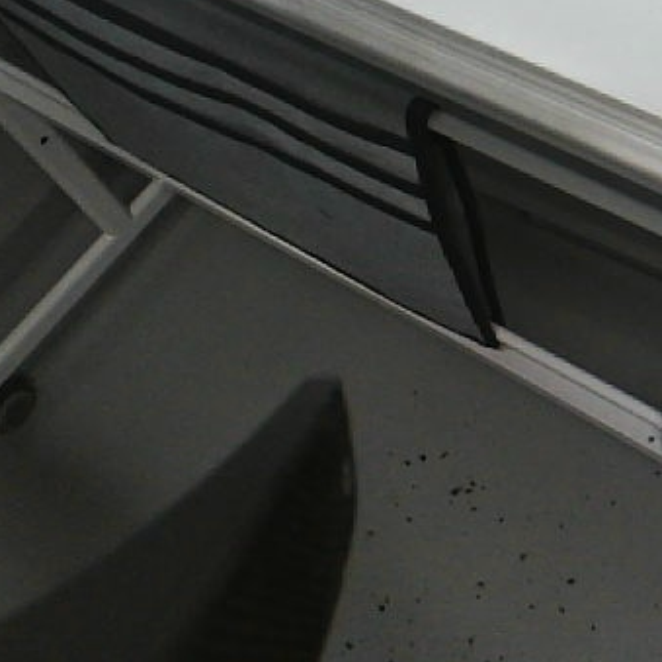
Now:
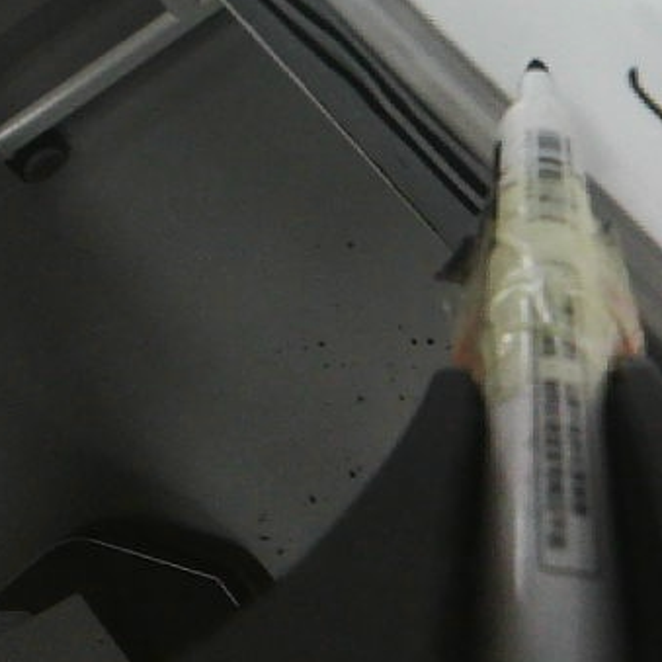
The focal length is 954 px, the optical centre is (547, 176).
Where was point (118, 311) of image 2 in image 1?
[116, 527]
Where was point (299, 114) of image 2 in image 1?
[249, 292]
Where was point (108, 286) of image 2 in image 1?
[101, 505]
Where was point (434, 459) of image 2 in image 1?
on the gripper
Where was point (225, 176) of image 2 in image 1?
[192, 369]
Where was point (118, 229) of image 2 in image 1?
[99, 449]
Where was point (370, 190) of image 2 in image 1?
[331, 340]
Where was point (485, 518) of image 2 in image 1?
on the gripper
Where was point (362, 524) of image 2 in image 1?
on the gripper
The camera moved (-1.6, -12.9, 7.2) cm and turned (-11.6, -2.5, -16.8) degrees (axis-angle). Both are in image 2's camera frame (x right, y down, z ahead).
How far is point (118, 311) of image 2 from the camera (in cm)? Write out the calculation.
Same point in image 1: (116, 527)
Lens distortion: small
With the camera's turn undone = (116, 527) rotated by (11.6, 2.5, 16.8) degrees = (129, 195)
Parallax in y = 195 - 311 = -116 px
Pixels from centre = 195 - 176 = 19 px
Depth = (focal length * move down - pixels from centre * move ahead) / parallax = (954 * (-12.9) - 19 * 7.2) / (-116) = (-12306.6 - 136.8) / (-116) = -12443.4 / (-116) = 107.3 cm
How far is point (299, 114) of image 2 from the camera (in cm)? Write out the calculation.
Same point in image 1: (249, 292)
Lens distortion: small
With the camera's turn undone = (249, 292) rotated by (11.6, 2.5, 16.8) degrees = (300, 16)
Parallax in y = 16 - 114 = -98 px
Pixels from centre = 16 - 176 = -160 px
Depth = (focal length * move down - pixels from centre * move ahead) / parallax = (954 * (-12.9) - (-160) * 7.2) / (-98) = (-12306.6 - (-1152)) / (-98) = -11154.6 / (-98) = 113.8 cm
